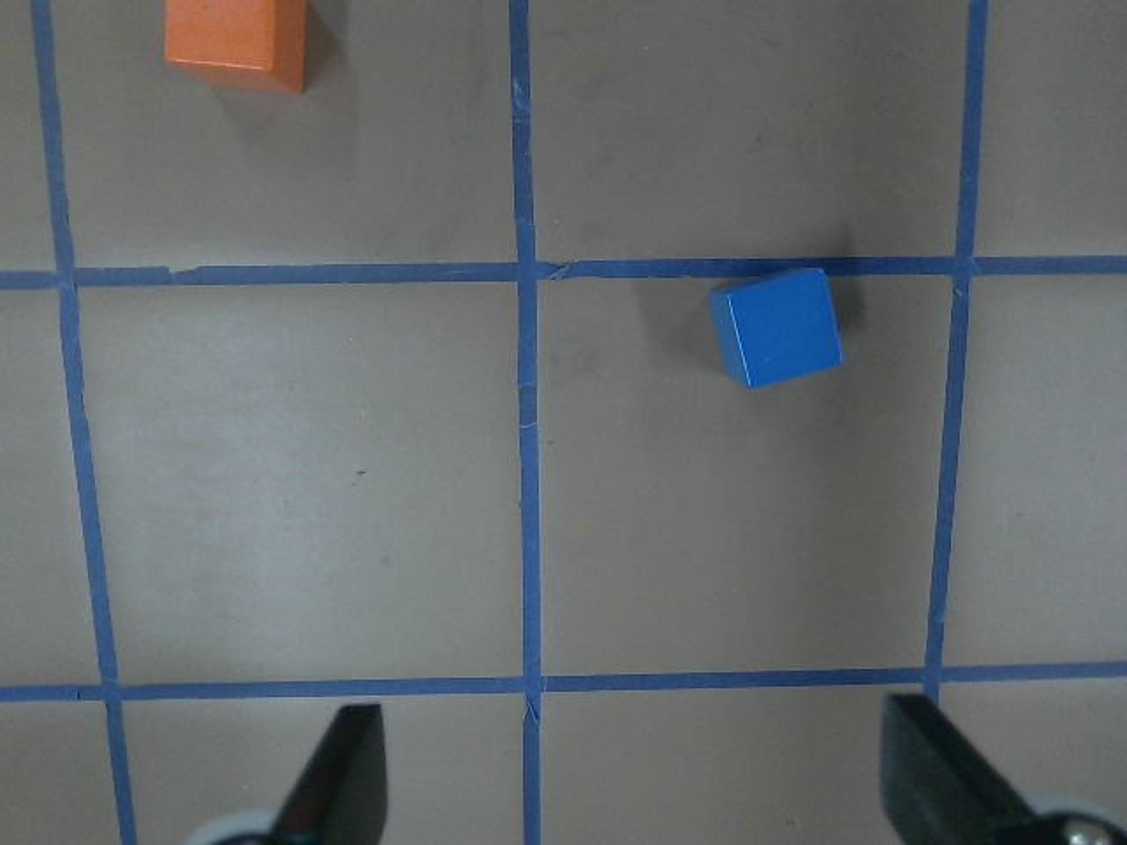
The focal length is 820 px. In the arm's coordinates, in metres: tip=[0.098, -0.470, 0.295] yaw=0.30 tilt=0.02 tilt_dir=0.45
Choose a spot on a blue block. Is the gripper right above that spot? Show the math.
Blue block: at (777, 324)
Going straight down, the gripper lands at: (577, 467)
Gap right in the picture ≈ 0.097 m
Gap up in the picture ≈ 0.078 m
Picture right, in the arm's axes = (cos(yaw), sin(yaw)) = (cos(0.30), sin(0.30)) = (0.955, 0.296)
Picture up, in the arm's axes = (-sin(yaw), cos(yaw)) = (-0.296, 0.955)
Move = gap right × picture right + gap up × picture up = 0.097 × (0.955, 0.296) + 0.078 × (-0.296, 0.955) = (0.070, 0.103) m
Target = tip + move = (0.098, -0.470) + (0.070, 0.103) = (0.168, -0.367) m
Length of the move = √(0.070² + 0.103²) = 0.125 m
Lined up (within 0.02 m)? 0.125 ≥ 0.02, so no
